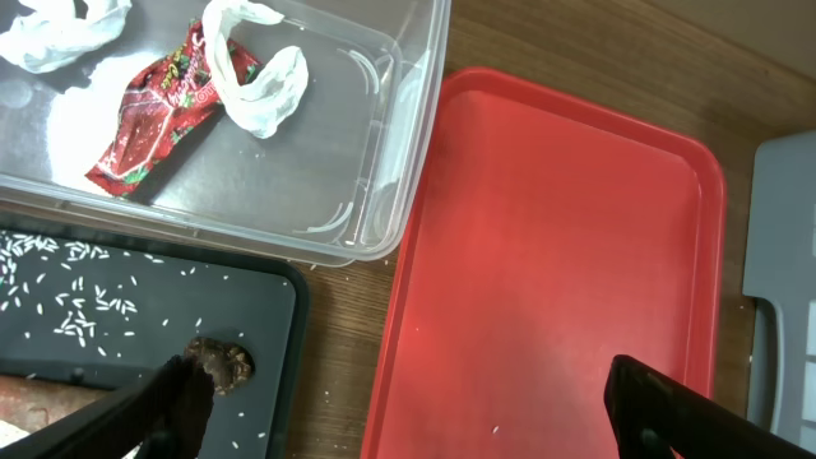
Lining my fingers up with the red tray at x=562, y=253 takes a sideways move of 132 mm to the right.
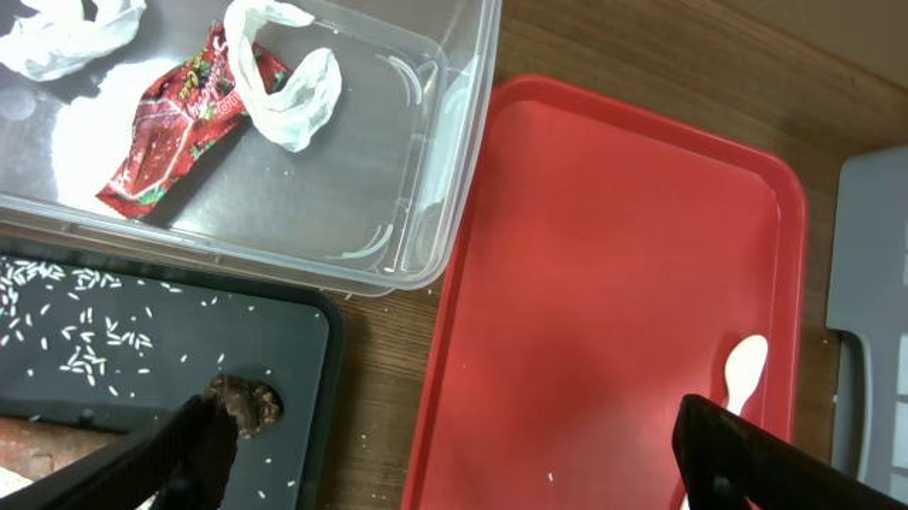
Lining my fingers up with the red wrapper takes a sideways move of 157 mm to the left.
